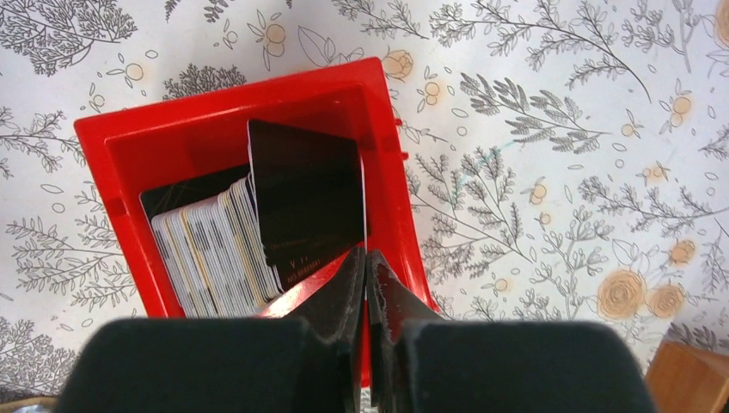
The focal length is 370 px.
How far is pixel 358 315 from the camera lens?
0.083 metres

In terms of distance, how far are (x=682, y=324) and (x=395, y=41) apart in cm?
30.6

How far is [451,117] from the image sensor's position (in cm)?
23.4

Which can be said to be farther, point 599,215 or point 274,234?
point 599,215

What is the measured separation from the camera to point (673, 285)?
281mm

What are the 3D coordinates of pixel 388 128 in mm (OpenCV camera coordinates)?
(8, -34, 156)

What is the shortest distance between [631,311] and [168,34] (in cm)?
36.5

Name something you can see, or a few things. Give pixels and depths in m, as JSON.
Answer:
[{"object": "red bin", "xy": [112, 142], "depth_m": 0.139}]

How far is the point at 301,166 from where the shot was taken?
0.501 ft

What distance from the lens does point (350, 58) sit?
0.219 metres

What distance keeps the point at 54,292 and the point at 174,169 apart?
0.144 meters

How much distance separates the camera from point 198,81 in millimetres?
211

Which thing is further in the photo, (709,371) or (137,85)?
(709,371)

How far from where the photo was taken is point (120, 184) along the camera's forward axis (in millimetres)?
142

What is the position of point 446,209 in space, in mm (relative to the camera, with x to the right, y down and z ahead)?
(52, -1, 245)

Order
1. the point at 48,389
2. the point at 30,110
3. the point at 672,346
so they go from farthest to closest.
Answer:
the point at 672,346, the point at 48,389, the point at 30,110

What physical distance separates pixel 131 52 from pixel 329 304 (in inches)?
7.89

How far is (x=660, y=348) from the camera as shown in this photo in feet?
0.946
